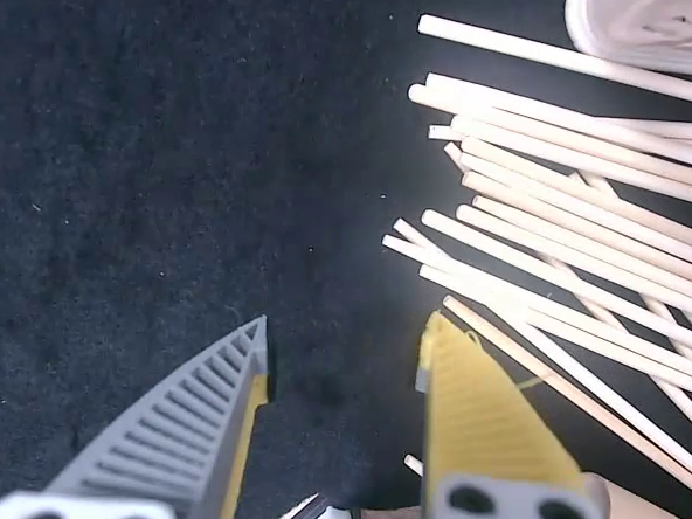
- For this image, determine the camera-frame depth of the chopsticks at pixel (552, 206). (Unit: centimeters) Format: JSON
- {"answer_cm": 20}
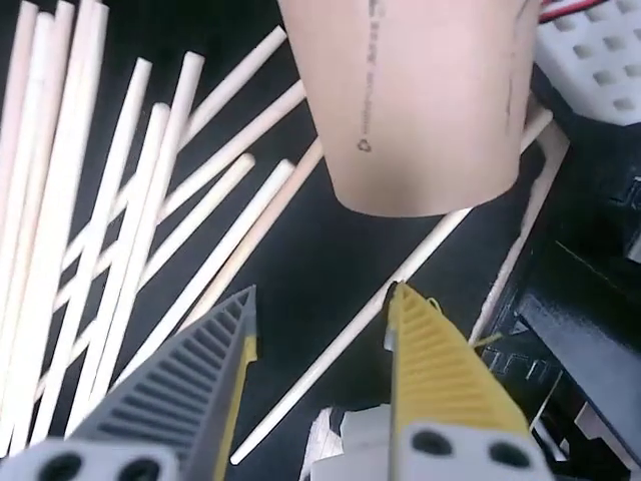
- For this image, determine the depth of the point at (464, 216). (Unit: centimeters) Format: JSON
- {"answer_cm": 17}
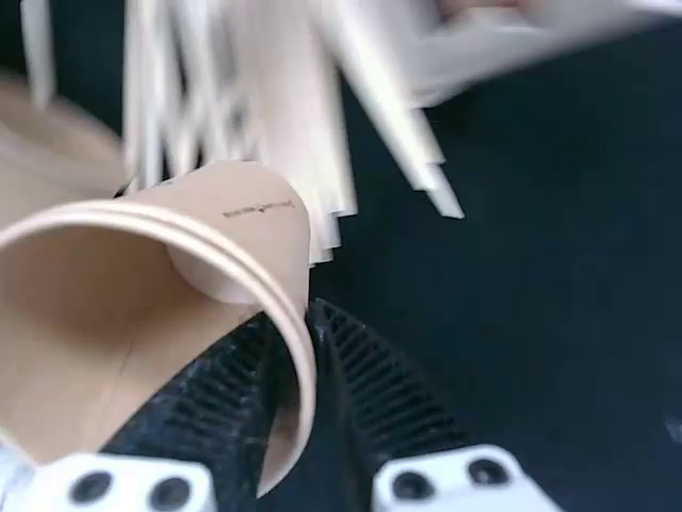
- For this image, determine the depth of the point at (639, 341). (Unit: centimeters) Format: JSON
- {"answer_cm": 34}
